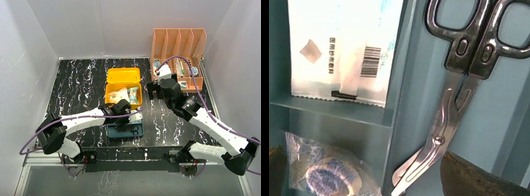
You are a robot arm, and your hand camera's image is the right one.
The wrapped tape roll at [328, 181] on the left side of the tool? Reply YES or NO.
YES

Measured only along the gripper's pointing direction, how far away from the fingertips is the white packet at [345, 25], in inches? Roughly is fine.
2 in

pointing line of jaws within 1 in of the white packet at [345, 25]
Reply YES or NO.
NO

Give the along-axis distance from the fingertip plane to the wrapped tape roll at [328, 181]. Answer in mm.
11 mm

